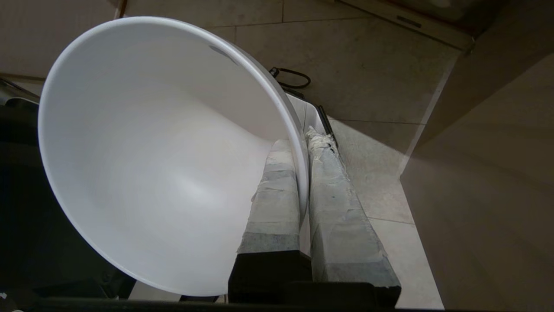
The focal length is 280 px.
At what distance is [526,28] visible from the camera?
1.361ft

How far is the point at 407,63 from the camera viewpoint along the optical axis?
885 mm

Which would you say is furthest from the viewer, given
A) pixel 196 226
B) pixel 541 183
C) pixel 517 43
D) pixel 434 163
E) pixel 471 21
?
pixel 471 21

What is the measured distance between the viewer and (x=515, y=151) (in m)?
0.30

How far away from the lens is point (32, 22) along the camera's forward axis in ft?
3.17

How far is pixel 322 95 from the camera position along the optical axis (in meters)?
0.99

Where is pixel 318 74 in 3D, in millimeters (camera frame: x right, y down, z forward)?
(143, -292, 983)

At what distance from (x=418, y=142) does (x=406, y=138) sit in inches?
2.57

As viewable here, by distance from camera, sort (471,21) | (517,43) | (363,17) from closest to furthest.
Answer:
(517,43)
(471,21)
(363,17)

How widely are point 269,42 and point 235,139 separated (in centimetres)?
94.1

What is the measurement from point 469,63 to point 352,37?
15.34 inches

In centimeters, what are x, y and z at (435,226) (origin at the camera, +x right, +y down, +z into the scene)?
(25.4, 11.2, 44.6)

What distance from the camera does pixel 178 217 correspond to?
0.17 m

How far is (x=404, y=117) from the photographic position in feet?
2.99

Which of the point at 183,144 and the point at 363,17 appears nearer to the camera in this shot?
the point at 183,144

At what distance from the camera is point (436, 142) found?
2.114 ft

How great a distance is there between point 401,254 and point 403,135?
41.7 centimetres

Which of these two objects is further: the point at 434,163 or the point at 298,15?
the point at 298,15

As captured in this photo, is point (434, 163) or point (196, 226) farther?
point (434, 163)

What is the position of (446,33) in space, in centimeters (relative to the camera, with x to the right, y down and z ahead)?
(46.4, -34.1, 76.1)

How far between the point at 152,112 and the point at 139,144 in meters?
0.02

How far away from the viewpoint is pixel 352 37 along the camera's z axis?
0.93 meters

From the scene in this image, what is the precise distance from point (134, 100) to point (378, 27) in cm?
93.3
